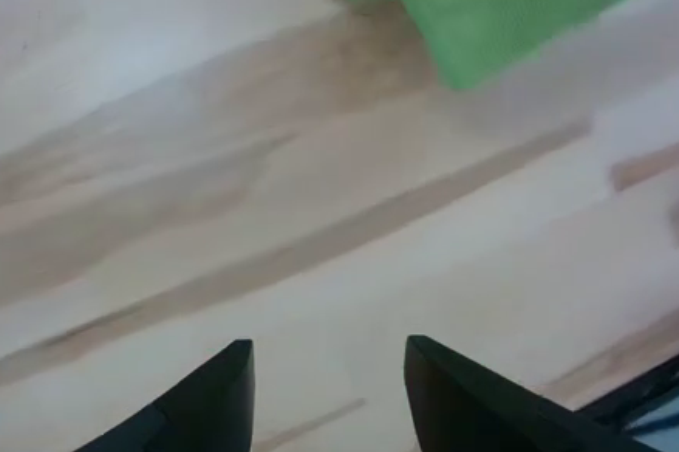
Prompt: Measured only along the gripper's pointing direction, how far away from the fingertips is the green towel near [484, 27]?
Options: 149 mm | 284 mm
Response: 149 mm

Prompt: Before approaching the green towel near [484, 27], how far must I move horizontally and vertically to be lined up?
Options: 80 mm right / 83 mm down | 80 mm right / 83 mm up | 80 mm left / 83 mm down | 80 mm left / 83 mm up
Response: 80 mm right / 83 mm up

